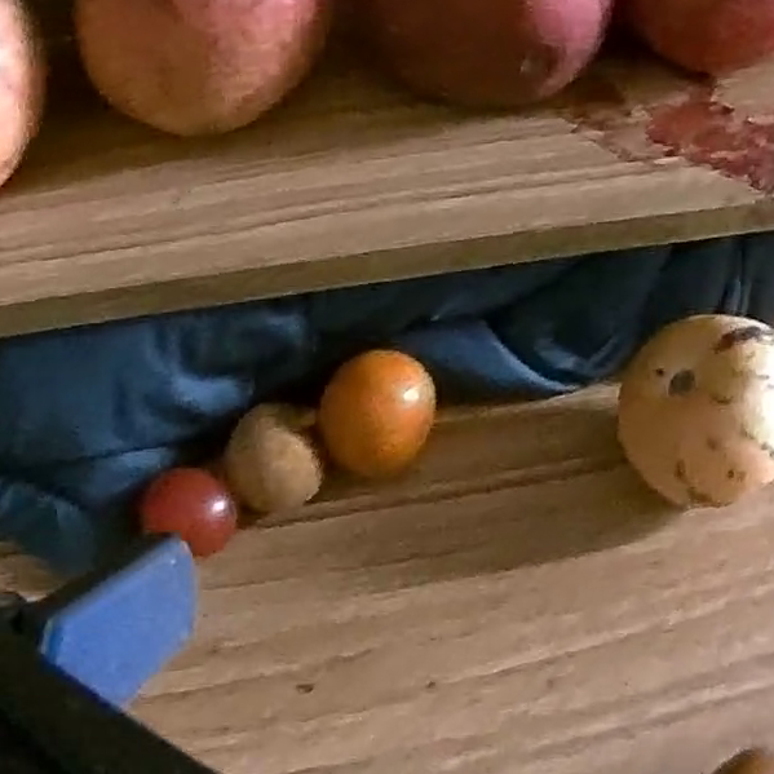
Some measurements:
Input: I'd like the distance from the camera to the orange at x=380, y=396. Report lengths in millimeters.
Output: 237mm
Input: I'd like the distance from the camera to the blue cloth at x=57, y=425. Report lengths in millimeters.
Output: 218mm
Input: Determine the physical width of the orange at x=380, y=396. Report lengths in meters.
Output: 0.028m
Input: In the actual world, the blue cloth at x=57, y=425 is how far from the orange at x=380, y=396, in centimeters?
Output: 8.2cm
